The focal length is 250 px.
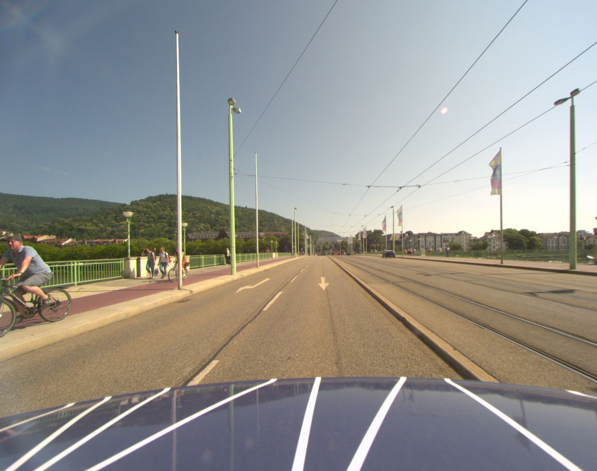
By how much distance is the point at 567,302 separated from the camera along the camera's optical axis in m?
6.11

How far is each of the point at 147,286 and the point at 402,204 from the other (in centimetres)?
4485

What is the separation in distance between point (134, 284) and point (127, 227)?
3351mm

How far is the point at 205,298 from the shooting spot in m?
9.67

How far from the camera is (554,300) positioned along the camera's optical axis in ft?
20.7

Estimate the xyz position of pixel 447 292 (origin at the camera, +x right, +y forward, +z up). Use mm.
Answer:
(5135, 8076, -1957)

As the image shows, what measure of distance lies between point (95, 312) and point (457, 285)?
468 inches

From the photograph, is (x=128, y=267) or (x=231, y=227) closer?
(x=128, y=267)

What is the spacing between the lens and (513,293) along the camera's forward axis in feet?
25.0

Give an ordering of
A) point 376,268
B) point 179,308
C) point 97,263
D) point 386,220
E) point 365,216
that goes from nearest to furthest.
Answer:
point 179,308
point 97,263
point 376,268
point 365,216
point 386,220

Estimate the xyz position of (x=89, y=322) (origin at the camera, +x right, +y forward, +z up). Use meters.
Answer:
(-4.76, 6.09, -2.01)

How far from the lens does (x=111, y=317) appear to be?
651 cm

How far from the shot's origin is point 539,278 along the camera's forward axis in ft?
38.2

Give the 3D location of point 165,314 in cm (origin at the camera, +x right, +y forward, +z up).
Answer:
(-377, 741, -228)

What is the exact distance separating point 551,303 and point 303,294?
7.44m

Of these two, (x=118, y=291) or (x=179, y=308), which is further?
(x=118, y=291)

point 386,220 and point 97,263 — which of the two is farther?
point 386,220

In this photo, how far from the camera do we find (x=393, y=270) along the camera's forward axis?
53.4ft

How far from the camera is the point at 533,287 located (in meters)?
8.36

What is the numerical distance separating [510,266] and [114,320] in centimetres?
2414

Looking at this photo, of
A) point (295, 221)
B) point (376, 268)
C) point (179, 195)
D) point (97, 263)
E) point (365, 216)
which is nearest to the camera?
point (179, 195)

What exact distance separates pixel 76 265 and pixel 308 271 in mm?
13173

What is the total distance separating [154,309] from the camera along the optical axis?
24.9 ft
